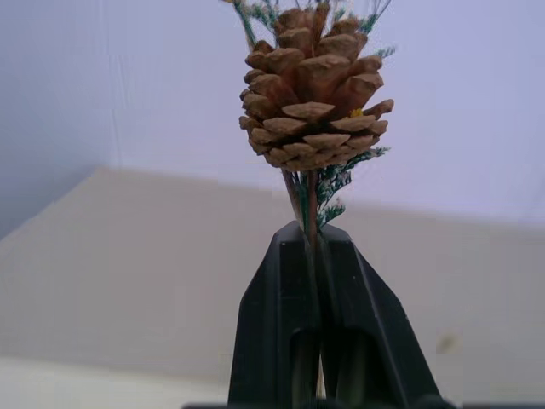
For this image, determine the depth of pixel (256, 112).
8.9 cm

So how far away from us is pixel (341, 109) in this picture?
8.6 cm

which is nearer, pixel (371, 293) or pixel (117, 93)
pixel (371, 293)

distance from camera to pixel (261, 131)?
8.8 cm

